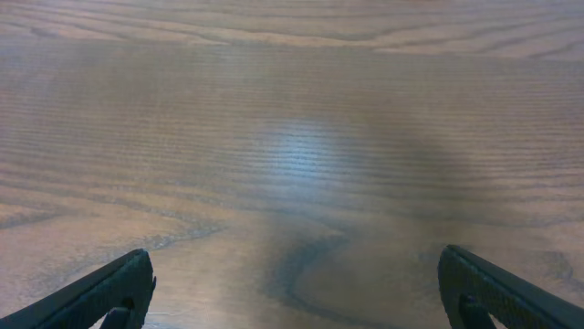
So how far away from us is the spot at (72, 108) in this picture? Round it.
25 cm
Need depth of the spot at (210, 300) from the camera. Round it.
17 cm
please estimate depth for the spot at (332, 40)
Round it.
29 cm
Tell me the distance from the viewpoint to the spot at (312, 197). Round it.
21 cm
